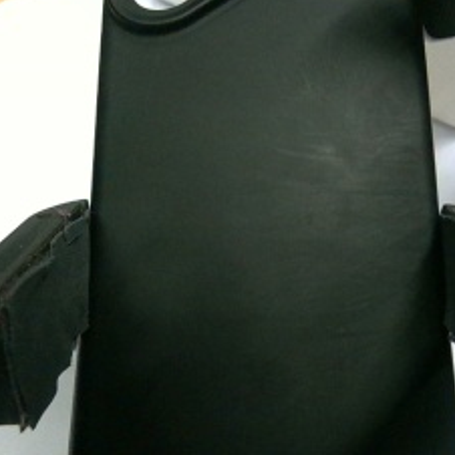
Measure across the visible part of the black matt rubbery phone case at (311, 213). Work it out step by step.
Physical size ≈ 6.7 cm
Opposite edges: (91, 213), (435, 213)
Apparent size = 435 − 91 = 344 px
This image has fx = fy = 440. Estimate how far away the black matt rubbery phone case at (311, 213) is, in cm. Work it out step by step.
Distance from the camera = focal length × physical size ÷ apparent size = 440 × 6.7 ÷ 344 = 8.6 cm
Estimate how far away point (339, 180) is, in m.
0.085
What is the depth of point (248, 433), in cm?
7.6
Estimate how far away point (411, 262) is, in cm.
8.3
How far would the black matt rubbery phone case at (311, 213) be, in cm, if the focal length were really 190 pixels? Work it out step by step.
Distance from the camera = focal length × physical size ÷ apparent size = 190 × 6.7 ÷ 344 = 3.7 cm
